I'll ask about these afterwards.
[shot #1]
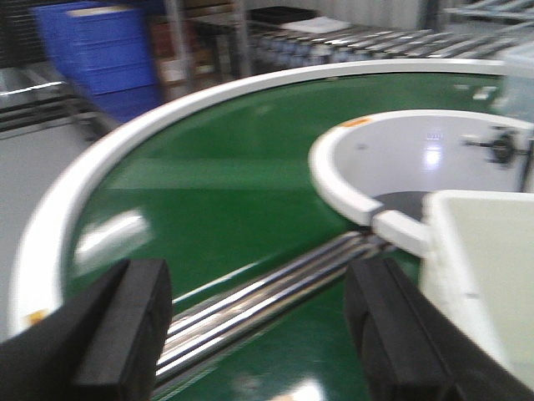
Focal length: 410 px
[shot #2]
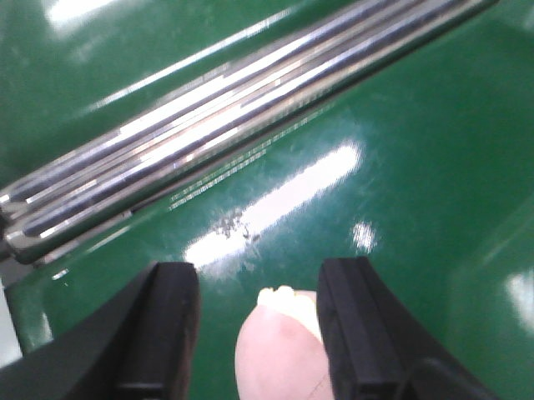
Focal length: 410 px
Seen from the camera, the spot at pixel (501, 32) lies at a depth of 0.35m.
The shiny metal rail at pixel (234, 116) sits 0.35m from the camera.
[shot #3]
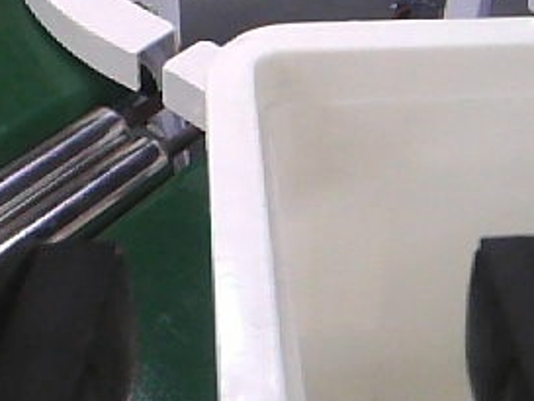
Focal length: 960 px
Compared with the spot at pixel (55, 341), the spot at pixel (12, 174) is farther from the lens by 0.48m.
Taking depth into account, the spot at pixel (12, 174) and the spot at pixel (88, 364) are 0.49m apart.
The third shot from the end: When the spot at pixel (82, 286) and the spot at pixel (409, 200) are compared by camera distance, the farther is the spot at pixel (409, 200).
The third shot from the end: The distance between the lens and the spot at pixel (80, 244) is 0.76m.
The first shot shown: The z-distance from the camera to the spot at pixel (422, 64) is 1.56m.
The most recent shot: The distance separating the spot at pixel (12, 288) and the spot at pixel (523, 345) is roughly 0.06m.
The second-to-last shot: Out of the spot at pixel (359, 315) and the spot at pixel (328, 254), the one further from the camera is the spot at pixel (328, 254).
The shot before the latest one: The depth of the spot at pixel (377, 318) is 0.08m.
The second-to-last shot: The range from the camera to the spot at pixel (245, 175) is 0.31m.
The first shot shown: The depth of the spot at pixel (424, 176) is 1.16m.
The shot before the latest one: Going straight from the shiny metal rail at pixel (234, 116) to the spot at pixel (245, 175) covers 0.06m.
